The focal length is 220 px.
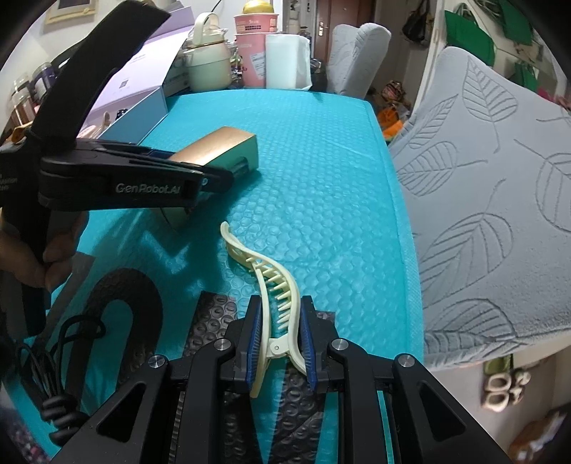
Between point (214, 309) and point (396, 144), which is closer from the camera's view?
point (214, 309)

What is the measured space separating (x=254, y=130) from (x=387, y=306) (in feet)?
0.77

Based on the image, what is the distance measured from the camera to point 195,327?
0.394 feet

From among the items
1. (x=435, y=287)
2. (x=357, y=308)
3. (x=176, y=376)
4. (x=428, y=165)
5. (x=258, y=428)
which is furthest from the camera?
(x=428, y=165)

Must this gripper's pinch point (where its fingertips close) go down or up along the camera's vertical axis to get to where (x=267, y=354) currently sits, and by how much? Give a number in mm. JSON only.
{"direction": "down", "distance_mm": 18}

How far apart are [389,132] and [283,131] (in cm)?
170.0

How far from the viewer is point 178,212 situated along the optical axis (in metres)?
0.15

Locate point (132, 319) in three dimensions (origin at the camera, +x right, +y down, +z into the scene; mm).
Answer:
(-102, 52, 119)

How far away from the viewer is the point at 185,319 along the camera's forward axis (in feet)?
0.40

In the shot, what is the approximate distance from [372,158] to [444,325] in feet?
0.60

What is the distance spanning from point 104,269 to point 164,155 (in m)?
0.11

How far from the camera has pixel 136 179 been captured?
0.244 feet

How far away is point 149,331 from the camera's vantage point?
116 mm

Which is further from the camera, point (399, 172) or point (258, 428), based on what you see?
point (399, 172)

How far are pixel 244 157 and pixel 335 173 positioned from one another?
85mm

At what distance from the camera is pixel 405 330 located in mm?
113

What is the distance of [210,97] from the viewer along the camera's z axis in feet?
1.03

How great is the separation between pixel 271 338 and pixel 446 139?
1.065 ft

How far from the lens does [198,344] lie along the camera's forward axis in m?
0.11

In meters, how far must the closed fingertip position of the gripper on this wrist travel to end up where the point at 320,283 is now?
0.03

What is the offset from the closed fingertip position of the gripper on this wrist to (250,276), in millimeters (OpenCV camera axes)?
(-21, -15, 11)

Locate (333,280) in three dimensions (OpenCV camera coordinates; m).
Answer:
(0.034, 0.023, 0.136)

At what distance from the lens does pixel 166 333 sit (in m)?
0.12

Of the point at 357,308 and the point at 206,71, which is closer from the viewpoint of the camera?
the point at 357,308

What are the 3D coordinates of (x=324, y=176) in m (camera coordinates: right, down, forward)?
(0.039, -0.061, 0.191)

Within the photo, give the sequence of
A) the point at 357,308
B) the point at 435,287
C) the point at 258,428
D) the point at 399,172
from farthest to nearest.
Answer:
the point at 399,172 > the point at 435,287 > the point at 357,308 > the point at 258,428

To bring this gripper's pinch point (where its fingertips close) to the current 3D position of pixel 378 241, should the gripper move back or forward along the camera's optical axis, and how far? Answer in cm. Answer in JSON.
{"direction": "forward", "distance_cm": 2.2}
